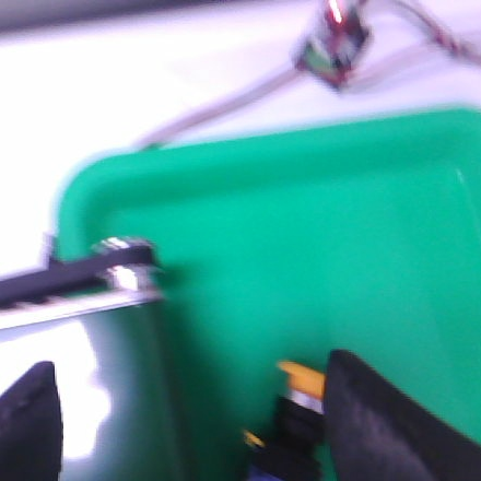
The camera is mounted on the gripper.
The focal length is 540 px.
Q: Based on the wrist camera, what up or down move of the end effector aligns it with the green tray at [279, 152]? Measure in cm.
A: up by 2
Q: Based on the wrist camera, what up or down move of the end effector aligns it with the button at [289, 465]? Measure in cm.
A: down by 11
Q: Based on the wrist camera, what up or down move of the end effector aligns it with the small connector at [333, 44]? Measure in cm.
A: up by 7
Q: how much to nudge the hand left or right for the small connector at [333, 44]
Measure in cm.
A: right by 8
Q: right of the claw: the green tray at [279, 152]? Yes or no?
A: Yes.
